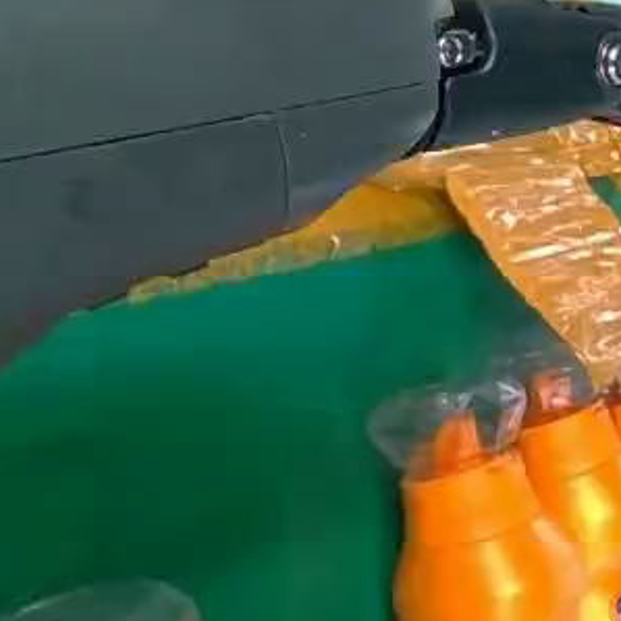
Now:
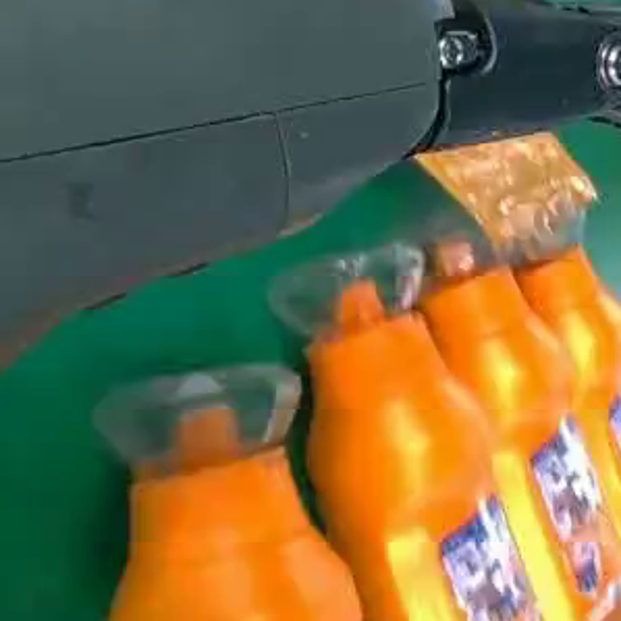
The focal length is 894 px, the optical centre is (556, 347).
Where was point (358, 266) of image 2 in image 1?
[461, 403]
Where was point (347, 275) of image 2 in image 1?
[450, 410]
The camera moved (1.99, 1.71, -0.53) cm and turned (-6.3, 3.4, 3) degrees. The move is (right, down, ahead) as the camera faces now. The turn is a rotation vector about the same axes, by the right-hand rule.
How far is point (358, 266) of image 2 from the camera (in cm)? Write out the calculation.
Same point in image 1: (461, 403)
Lens distortion: small
Without the rotation = (461, 403) rotated by (6.3, -3.4, -3) degrees = (408, 311)
Parallax in x = 408 − 358 = 50 px
Pixels from centre = 408 − 556 = -148 px
Depth = (focal length × move right − pixels from centre × move ahead) / parallax = (894 × 1.99 − (-148) × (-0.53)) / 50 = (1779.06 − 78.44) / 50 = 1700.62 / 50 = 34.0 cm
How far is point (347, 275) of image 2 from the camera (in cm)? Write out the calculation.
Same point in image 1: (450, 410)
Lens distortion: small
Without the rotation = (450, 410) rotated by (6.3, -3.4, -3) degrees = (397, 319)
Parallax in x = 397 − 347 = 50 px
Pixels from centre = 397 − 556 = -159 px
Depth = (focal length × move right − pixels from centre × move ahead) / parallax = (894 × 1.99 − (-159) × (-0.53)) / 50 = (1779.06 − 84.27) / 50 = 1694.79 / 50 = 33.9 cm
